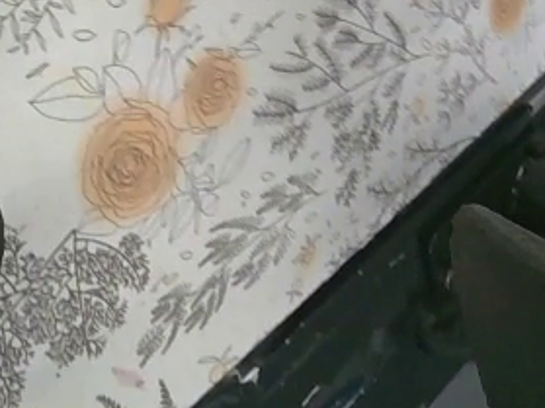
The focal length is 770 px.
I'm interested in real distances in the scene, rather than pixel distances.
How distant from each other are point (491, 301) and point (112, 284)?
0.521 feet

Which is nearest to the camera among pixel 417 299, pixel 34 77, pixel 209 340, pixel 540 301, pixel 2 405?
pixel 540 301

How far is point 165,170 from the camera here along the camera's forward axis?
26.6 cm

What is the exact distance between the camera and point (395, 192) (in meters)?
0.382

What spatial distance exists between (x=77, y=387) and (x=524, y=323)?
0.183m

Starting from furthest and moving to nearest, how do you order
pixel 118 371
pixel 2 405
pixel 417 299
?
pixel 417 299 → pixel 118 371 → pixel 2 405

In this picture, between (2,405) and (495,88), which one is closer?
(2,405)

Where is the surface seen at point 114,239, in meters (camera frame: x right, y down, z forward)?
(-0.053, 0.012, 0.257)

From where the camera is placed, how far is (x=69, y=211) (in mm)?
241

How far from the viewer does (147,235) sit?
0.880 feet

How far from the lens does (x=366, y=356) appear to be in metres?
0.401

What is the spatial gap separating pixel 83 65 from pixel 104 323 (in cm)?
8.9

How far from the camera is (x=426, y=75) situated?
1.235 feet

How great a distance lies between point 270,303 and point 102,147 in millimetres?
118

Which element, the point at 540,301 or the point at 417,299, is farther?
the point at 417,299

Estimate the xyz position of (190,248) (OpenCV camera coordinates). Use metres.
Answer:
(-0.030, 0.016, 0.285)

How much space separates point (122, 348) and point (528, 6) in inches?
12.11

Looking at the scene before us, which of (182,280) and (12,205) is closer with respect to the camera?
(12,205)

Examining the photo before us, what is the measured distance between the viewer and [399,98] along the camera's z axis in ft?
1.192

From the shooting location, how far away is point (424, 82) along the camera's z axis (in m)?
0.377

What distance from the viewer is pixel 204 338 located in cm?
30.3

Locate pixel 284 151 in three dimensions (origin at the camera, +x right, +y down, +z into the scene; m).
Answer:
(0.005, -0.022, 0.310)

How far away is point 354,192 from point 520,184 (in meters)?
0.150
